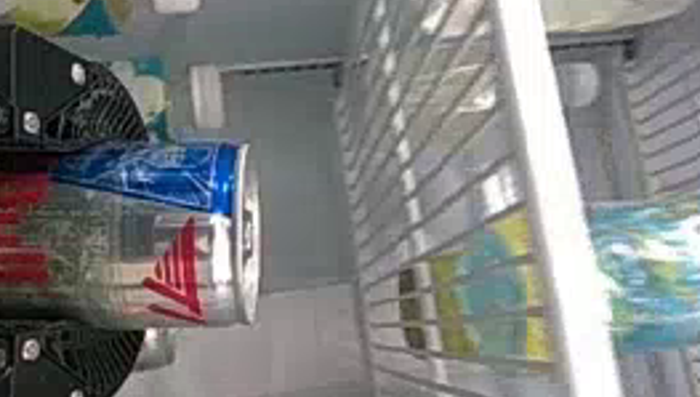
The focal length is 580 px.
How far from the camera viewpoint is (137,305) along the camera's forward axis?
0.503 feet

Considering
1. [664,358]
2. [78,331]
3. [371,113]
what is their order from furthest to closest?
1. [664,358]
2. [371,113]
3. [78,331]

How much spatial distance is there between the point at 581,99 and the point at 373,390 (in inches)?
10.76

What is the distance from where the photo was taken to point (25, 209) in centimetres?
14.9

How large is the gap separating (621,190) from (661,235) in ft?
1.191

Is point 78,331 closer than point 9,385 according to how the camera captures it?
No

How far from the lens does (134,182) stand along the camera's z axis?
0.153 metres

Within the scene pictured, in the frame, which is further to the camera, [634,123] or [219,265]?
[634,123]

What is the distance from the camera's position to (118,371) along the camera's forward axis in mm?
160

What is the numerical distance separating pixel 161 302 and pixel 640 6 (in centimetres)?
22.8

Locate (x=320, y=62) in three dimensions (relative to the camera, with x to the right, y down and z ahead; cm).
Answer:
(-2.6, -11.5, 49.8)

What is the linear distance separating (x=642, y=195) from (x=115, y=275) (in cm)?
51.6

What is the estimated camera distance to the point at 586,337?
6.19 inches

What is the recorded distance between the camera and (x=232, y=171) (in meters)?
0.156

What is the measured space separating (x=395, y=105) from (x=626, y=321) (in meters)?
0.173

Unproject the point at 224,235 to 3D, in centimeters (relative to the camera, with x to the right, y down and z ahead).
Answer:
(-3.3, 1.0, 15.2)

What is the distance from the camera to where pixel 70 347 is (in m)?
0.137

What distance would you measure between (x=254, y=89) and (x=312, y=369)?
24.7cm

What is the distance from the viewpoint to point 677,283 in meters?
0.217

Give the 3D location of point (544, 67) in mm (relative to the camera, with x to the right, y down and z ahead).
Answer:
(57, -38, 175)

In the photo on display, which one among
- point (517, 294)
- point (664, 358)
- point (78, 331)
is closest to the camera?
point (78, 331)

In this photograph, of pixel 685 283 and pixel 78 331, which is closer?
pixel 78 331

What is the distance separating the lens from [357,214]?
487 mm
